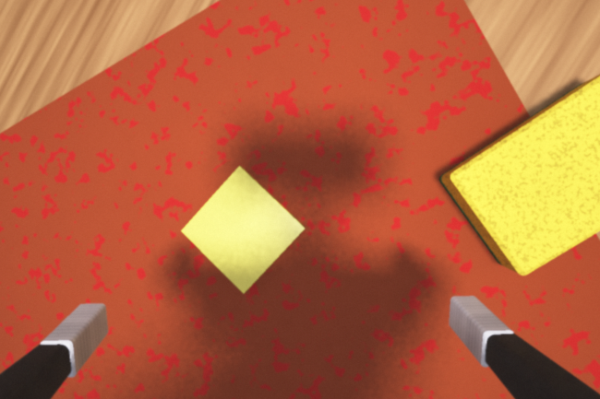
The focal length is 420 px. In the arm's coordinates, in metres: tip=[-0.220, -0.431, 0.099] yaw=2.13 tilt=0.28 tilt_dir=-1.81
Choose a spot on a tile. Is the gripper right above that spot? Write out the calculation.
Tile: pixel (243, 228)
Where the gripper would land: (317, 260)
Error right in the image ≈ -0.042 m
Error up in the image ≈ 0.018 m
Image right, in the arm's axes = (cos(yaw), sin(yaw)) = (cos(2.13), sin(2.13)) = (-0.531, 0.848)
Image up, in the arm's axes = (-sin(yaw), cos(yaw)) = (-0.848, -0.531)
Move = error right × image right + error up × image up = -0.042 × (-0.531, 0.848) + 0.018 × (-0.848, -0.531) = (0.007, -0.045) m
New position = tip + move = (-0.220, -0.431) + (0.007, -0.045) = (-0.213, -0.476) m
Distance to move = √(0.007² + (-0.045)²) = 0.046 m
Lined up (within 0.02 m)? 0.046 ≥ 0.02, so no
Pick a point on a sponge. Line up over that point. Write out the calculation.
Sponge: pixel (546, 177)
Where the gripper would land: (317, 260)
Error right in the image ≈ 0.108 m
Error up in the image ≈ 0.044 m
Image right, in the arm's axes = (cos(yaw), sin(yaw)) = (cos(2.13), sin(2.13)) = (-0.531, 0.848)
Image up, in the arm's axes = (-sin(yaw), cos(yaw)) = (-0.848, -0.531)
Move = error right × image right + error up × image up = 0.108 × (-0.531, 0.848) + 0.044 × (-0.848, -0.531) = (-0.095, 0.068) m
New position = tip + move = (-0.220, -0.431) + (-0.095, 0.068) = (-0.315, -0.363) m
Distance to move = √((-0.095)² + 0.068²) = 0.117 m
Lined up already (within 0.02 m)? 0.117 ≥ 0.02, so no
